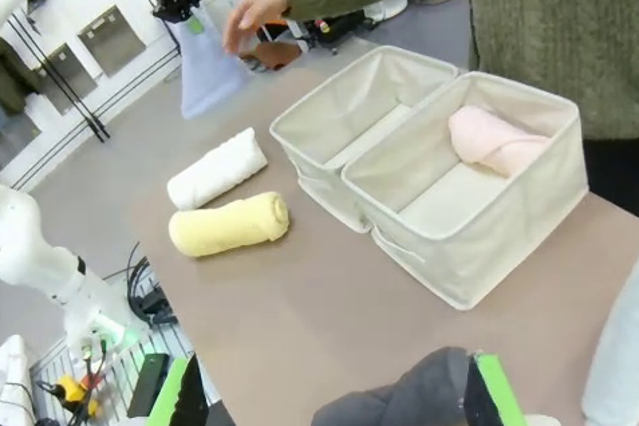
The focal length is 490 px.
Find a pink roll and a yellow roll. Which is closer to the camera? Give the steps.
Pink roll: pixel (486, 139), depth ≈ 68.4 cm
Yellow roll: pixel (245, 223), depth ≈ 81.1 cm
Comparison: 68.4 < 81.1
Closer: pink roll
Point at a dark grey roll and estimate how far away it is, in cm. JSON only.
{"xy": [365, 425], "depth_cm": 49.2}
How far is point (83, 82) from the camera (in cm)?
385.7
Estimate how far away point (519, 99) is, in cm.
65.7
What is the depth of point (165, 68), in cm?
422.2
